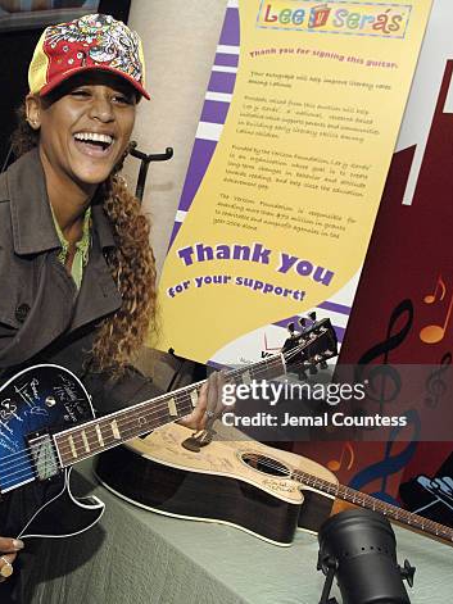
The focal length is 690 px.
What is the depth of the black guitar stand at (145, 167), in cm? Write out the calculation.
Opposite edges: (136, 142), (136, 197)
Real span ≈ 20.0 cm
Apparent span = 197 − 142 = 55 px
Depth = focal length × real span ÷ apparent span = 690 × 20.0 ÷ 55 = 250.9 cm
